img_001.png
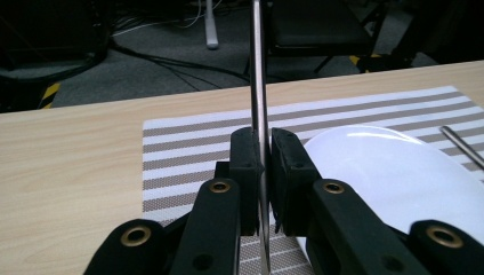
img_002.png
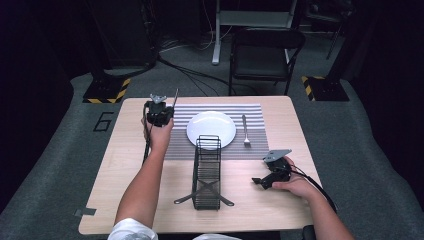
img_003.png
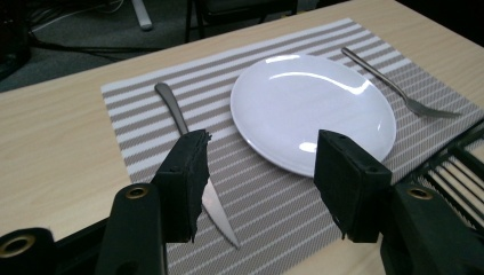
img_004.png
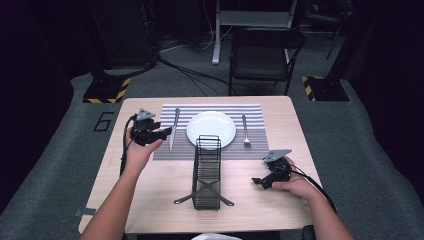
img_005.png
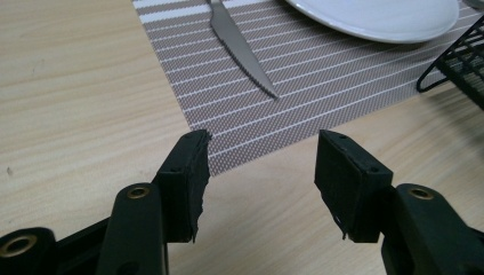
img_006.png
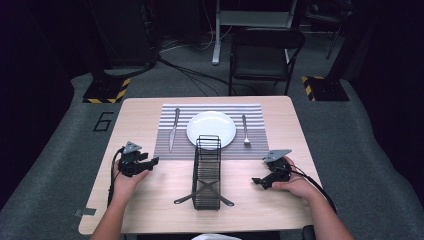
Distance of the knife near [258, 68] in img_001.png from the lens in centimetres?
11.3
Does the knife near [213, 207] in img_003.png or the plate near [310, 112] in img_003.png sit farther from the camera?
plate
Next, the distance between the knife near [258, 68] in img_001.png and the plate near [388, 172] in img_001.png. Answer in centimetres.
21.6
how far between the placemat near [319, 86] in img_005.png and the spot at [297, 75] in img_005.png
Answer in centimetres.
2.0
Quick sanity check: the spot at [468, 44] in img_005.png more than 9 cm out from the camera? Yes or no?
yes
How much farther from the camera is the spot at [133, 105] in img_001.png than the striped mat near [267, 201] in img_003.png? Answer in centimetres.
6.6
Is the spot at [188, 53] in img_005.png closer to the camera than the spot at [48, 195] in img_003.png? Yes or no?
yes
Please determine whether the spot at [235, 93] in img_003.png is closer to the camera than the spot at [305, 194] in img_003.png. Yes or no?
no
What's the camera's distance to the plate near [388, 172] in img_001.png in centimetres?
25.7
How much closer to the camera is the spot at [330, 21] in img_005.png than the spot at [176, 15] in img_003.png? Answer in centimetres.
141.7
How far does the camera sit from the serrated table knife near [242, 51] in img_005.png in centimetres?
20.3
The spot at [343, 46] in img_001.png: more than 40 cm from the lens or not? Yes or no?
yes
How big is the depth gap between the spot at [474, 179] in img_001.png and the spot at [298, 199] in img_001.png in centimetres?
16.2
